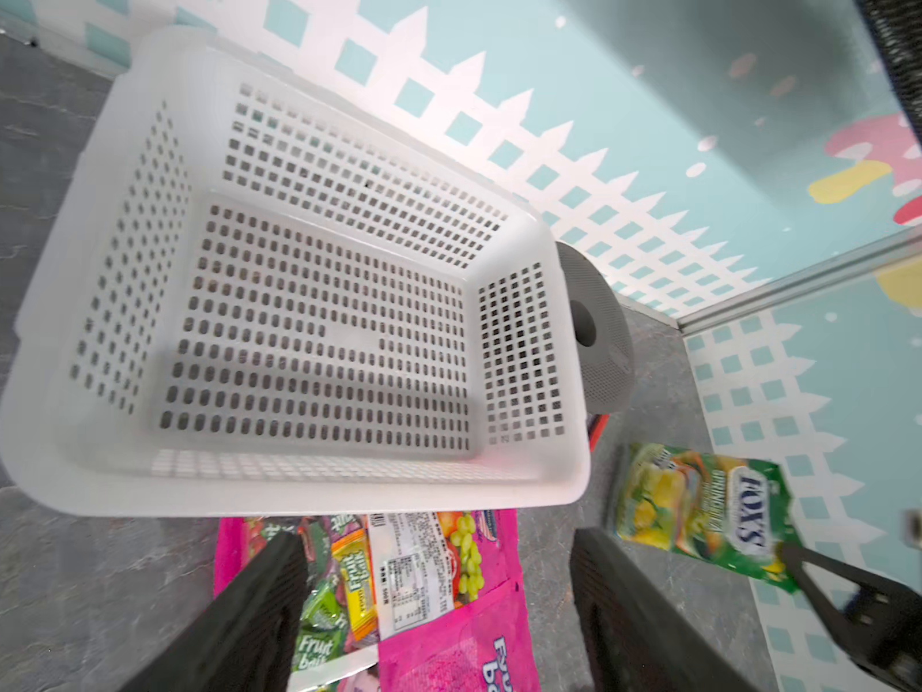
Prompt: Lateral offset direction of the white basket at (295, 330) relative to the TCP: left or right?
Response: That's left.

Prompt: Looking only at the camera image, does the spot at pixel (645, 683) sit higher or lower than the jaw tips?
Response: In the camera image, the spot at pixel (645, 683) appears lower than the jaw tips.

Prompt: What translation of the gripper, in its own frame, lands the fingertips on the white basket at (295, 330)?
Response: Move 11.8 centimeters left, 5.8 centimeters down and 23.6 centimeters forward.

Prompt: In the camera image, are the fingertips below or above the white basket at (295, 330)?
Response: The fingertips appear below the white basket at (295, 330) in the camera image.

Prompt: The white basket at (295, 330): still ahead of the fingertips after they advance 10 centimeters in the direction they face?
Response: Yes

